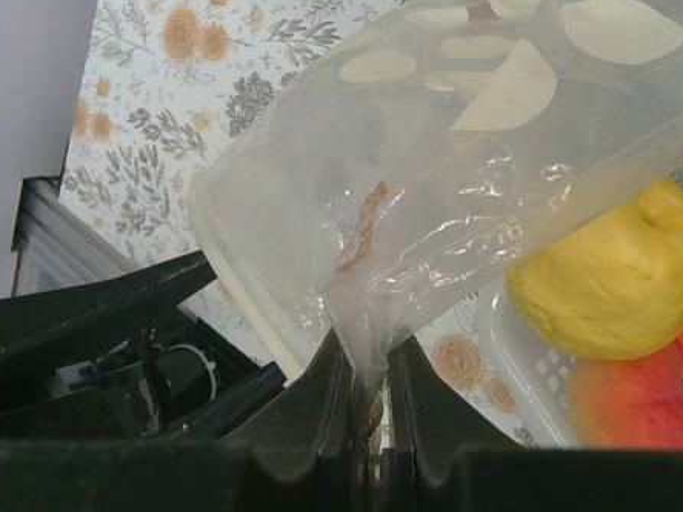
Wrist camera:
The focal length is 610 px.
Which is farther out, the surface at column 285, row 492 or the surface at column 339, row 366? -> surface at column 339, row 366
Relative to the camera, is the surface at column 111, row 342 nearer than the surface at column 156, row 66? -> yep
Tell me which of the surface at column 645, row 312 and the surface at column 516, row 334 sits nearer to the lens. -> surface at column 645, row 312
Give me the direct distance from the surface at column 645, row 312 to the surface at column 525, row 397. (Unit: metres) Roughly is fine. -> 0.11
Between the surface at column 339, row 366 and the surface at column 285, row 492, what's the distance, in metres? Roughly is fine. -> 0.07
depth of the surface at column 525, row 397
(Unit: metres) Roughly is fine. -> 0.29
